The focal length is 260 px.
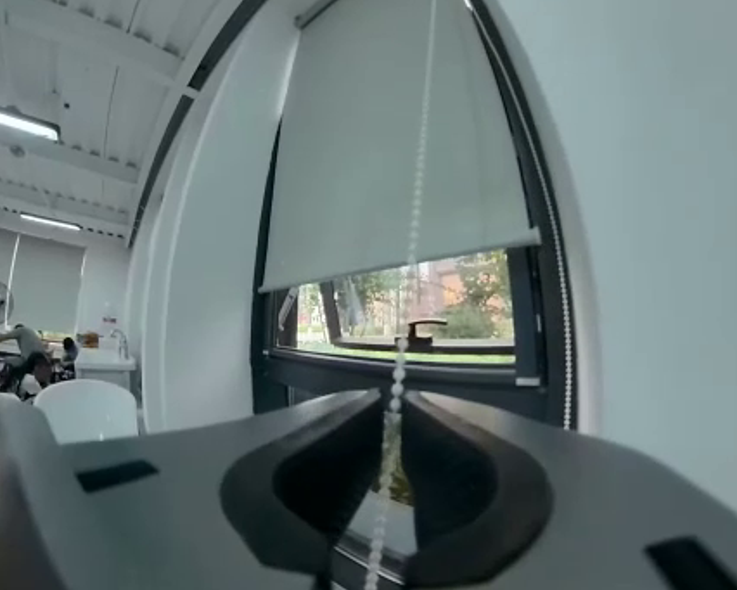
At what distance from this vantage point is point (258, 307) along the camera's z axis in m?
0.77

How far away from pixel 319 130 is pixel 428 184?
44.0 cm

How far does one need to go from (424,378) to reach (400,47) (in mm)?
771

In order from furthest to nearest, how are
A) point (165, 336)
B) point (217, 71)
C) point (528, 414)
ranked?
point (217, 71) → point (165, 336) → point (528, 414)

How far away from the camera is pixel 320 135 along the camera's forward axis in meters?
0.66

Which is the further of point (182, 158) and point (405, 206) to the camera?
point (182, 158)

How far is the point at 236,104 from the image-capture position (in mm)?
705

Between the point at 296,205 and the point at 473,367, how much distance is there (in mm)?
600

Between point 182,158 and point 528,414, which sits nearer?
point 528,414

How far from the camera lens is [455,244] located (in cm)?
39.2

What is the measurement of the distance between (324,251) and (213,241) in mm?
350

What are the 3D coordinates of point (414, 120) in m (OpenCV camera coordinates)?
(0.088, -0.356, 0.457)

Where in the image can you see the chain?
(421, 147)

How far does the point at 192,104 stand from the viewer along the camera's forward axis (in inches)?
57.48

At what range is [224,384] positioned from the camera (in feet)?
2.24

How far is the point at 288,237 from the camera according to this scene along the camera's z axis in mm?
707

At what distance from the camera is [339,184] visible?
585 millimetres

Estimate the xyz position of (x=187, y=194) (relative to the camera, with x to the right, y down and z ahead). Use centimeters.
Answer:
(-50.7, -26.2, 62.5)
